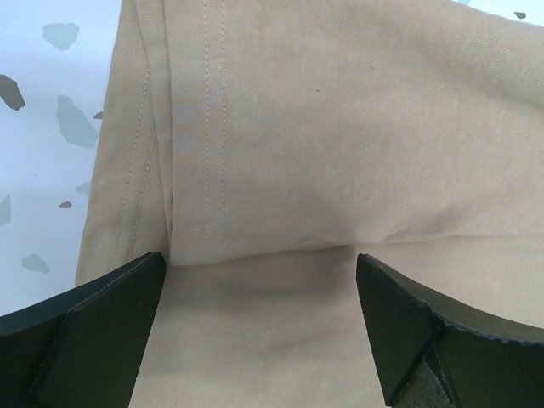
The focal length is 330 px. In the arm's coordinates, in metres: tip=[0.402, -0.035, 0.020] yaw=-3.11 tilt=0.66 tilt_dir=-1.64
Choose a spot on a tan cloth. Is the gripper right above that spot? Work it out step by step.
Tan cloth: pixel (270, 127)
Spot straight below the gripper: (258, 255)
Error right in the picture ≈ 0.005 m
Error up in the picture ≈ 0.059 m
Picture right, in the arm's axes = (cos(yaw), sin(yaw)) = (cos(-3.11), sin(-3.11)) = (-1.000, -0.032)
Picture up, in the arm's axes = (-sin(yaw), cos(yaw)) = (0.032, -1.000)
Move = error right × picture right + error up × picture up = 0.005 × (-1.000, -0.032) + 0.059 × (0.032, -1.000) = (-0.003, -0.059) m
Goal = tip + move = (0.402, -0.035) + (-0.003, -0.059) = (0.399, -0.094) m
Distance to move = √((-0.003)² + (-0.059)²) = 0.059 m
Lined up (within 0.02 m)? 0.059 ≥ 0.02, so no
